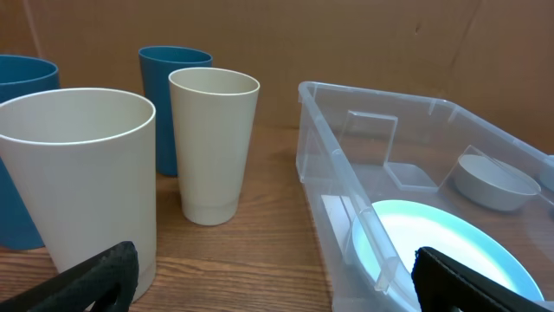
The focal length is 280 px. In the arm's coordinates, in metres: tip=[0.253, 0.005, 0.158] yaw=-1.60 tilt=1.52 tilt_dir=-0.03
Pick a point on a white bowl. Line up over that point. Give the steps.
White bowl: pixel (493, 183)
Going straight down, the gripper lands: below the picture
Gap right in the picture ~ 0.320 m
Gap up in the picture ~ 0.258 m
Picture right, in the arm's axes = (cos(yaw), sin(yaw)) = (cos(-1.60), sin(-1.60)) = (-0.029, -1.000)
Picture up, in the arm's axes = (-sin(yaw), cos(yaw)) = (1.000, -0.029)
Move = gap right * picture right + gap up * picture up = 0.320 * (-0.029, -1.000) + 0.258 * (1.000, -0.029) = (0.249, -0.327) m
New position = tip + move = (0.253, 0.005) + (0.249, -0.327) = (0.502, -0.322) m
Length of the move = sqrt(0.249**2 + (-0.327)**2) = 0.411 m
Lined up before the move (within 0.02 m)? 0.411 >= 0.02, so no
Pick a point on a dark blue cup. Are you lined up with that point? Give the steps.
Dark blue cup: pixel (22, 85)
Going straight down, the gripper lands: below the picture
Gap right in the picture ~ -0.192 m
Gap up in the picture ~ 0.138 m
Picture right, in the arm's axes = (cos(yaw), sin(yaw)) = (cos(-1.60), sin(-1.60)) = (-0.029, -1.000)
Picture up, in the arm's axes = (-sin(yaw), cos(yaw)) = (1.000, -0.029)
Move = gap right * picture right + gap up * picture up = -0.192 * (-0.029, -1.000) + 0.138 * (1.000, -0.029) = (0.144, 0.188) m
New position = tip + move = (0.253, 0.005) + (0.144, 0.188) = (0.397, 0.193) m
Length of the move = sqrt(0.144**2 + 0.188**2) = 0.237 m
Lined up (within 0.02 m)? 0.237 >= 0.02, so no
